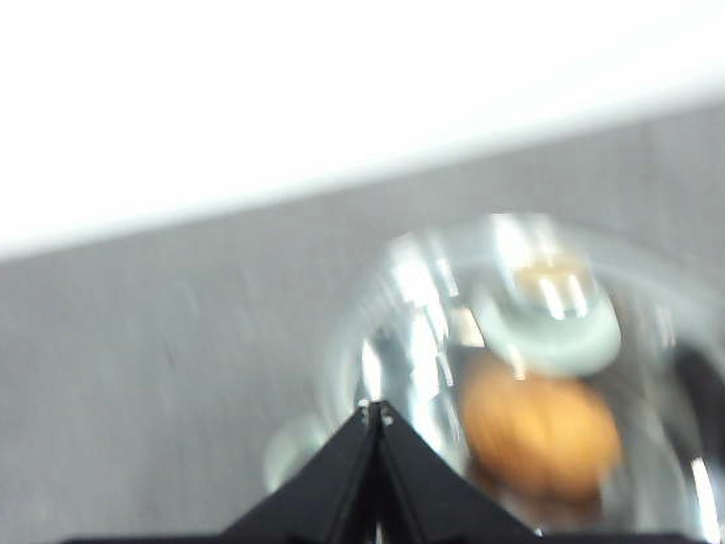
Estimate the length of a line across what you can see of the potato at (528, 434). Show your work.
Real size ≈ 9.9 cm
Edges: (461, 419), (621, 456)
Size in pixels = sqrt((621 - 461)^2 + (456 - 419)^2) = 164 px
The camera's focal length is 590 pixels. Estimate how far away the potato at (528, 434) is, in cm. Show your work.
Distance = focal length * real size / size in pixels = 590 * 9.9 / 164 = 35.6 cm
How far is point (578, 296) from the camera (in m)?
0.277
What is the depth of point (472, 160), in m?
0.798
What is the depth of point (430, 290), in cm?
38.1
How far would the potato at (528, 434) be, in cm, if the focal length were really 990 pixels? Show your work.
Distance = focal length * real size / size in pixels = 990 * 9.9 / 164 = 59.8 cm
